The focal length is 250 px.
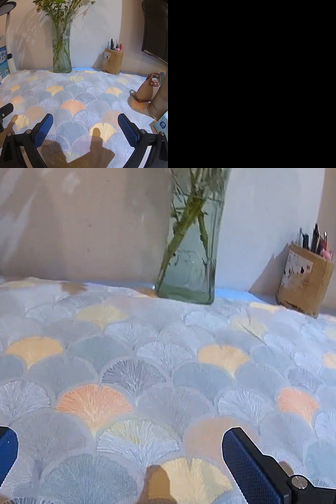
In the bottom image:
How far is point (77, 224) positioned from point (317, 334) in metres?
0.406

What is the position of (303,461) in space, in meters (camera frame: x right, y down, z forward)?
(0.112, 0.092, 0.155)

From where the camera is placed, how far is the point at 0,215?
0.939 feet

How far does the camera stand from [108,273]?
38.2cm

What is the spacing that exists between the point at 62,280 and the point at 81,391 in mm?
259

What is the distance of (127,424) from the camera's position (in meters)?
0.161

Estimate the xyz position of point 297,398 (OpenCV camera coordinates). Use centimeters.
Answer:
(13.0, 5.7, 21.4)

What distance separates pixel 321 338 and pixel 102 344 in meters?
0.323

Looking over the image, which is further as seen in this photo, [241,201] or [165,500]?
[241,201]

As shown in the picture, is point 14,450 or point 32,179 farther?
point 32,179

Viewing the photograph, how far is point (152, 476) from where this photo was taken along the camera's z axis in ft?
0.432

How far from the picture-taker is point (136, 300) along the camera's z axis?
1.038ft

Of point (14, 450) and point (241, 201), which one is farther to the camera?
point (241, 201)

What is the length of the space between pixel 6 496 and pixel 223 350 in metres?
0.231

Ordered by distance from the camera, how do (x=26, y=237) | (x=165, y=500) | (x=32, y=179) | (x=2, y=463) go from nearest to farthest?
(x=2, y=463)
(x=165, y=500)
(x=32, y=179)
(x=26, y=237)

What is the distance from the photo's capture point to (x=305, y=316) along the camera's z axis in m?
0.382

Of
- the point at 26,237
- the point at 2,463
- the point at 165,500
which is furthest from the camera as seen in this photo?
the point at 26,237

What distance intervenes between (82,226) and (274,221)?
1.063ft

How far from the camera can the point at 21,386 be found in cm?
16.7

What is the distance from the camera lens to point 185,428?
0.168 metres

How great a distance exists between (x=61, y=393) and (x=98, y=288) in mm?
204

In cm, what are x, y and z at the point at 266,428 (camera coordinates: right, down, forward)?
(8.3, 7.1, 17.8)

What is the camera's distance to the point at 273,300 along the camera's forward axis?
435 millimetres
